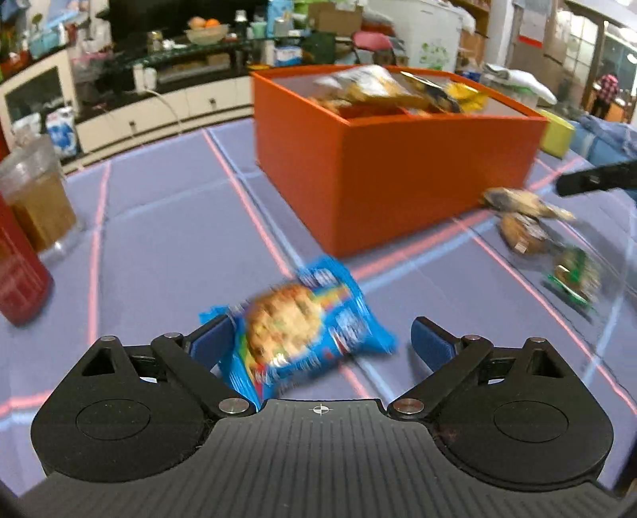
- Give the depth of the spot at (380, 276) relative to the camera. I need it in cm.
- 20.6 centimeters
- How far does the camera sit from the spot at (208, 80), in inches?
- 46.2 inches
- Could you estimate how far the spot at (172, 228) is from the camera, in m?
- 0.233 meters
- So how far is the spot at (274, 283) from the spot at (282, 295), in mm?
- 39 millimeters
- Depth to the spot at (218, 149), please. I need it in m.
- 0.339 meters
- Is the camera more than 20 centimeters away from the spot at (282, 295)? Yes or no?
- no
